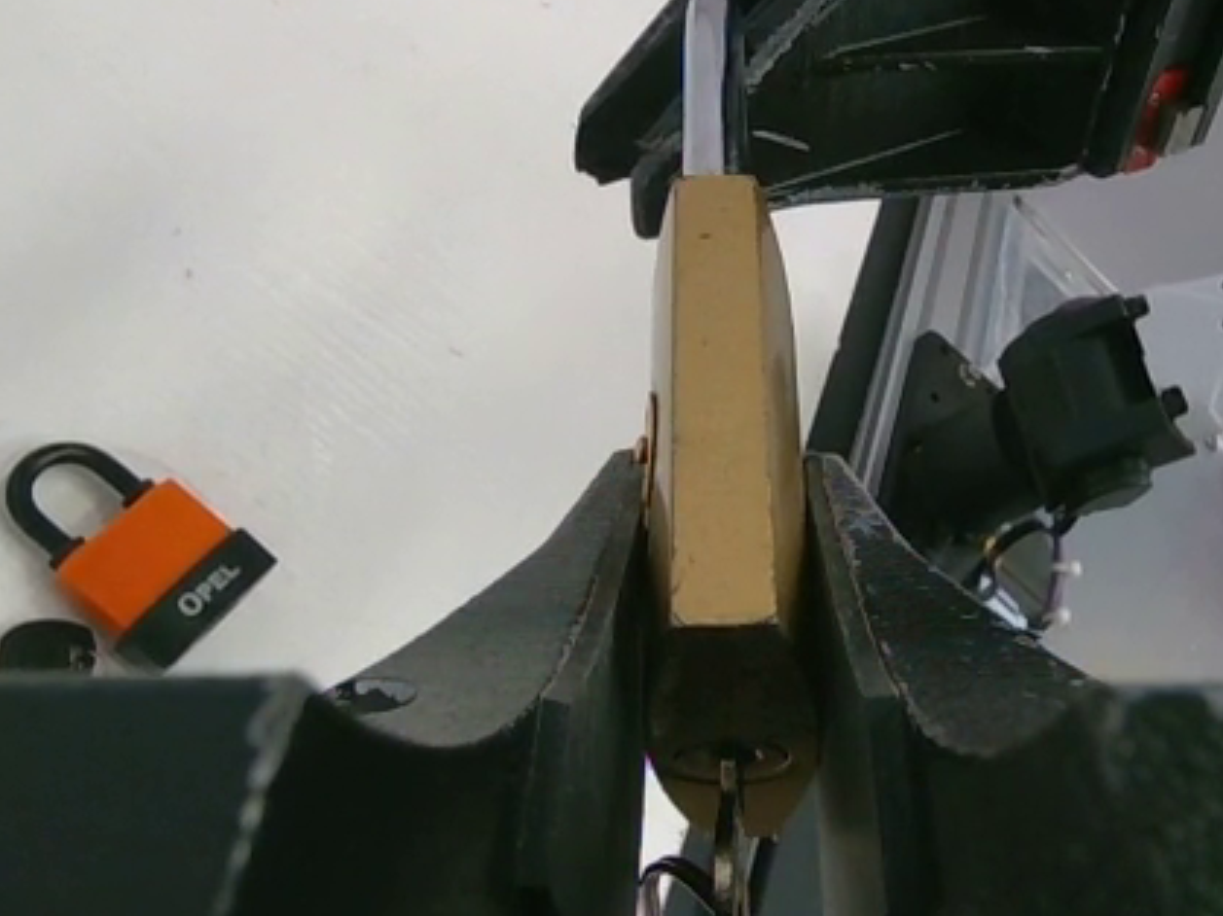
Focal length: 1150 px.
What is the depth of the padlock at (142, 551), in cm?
33.7
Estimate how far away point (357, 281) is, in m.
0.43
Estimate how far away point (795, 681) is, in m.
0.08
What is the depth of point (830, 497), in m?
0.12
